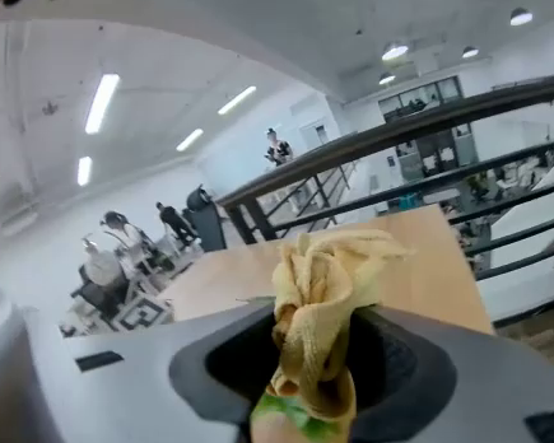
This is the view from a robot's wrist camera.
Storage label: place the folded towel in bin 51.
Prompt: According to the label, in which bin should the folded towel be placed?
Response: Bin 51

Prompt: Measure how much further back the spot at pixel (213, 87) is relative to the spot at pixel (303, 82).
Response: 1.60 meters.

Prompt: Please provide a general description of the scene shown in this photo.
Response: The photo shows a tilted, wide-angle view of a bright indoor workspace with white walls and ceiling lights. A yellowish cloth is in the foreground, with a light wooden surface and a dark railing beyond it. Several people and assorted equipment are visible in the background.

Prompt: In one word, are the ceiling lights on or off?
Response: On

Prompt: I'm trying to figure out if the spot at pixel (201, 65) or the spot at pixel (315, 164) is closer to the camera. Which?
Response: The spot at pixel (315, 164).

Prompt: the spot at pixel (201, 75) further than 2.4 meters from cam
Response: Yes.

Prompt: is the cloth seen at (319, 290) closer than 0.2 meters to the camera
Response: Yes.

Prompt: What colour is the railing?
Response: The railing is black.

